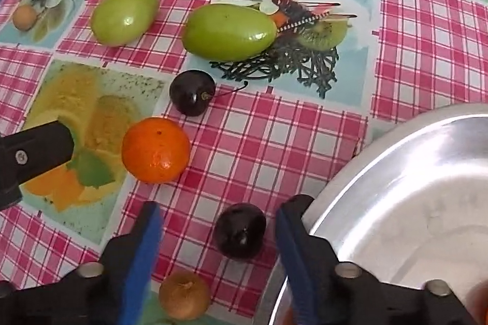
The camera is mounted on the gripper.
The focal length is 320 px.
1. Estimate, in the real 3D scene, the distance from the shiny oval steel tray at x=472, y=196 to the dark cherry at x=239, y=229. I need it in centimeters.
It's about 13.6 cm.
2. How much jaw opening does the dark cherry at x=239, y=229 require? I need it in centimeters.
About 2.3 cm, judging by the image.
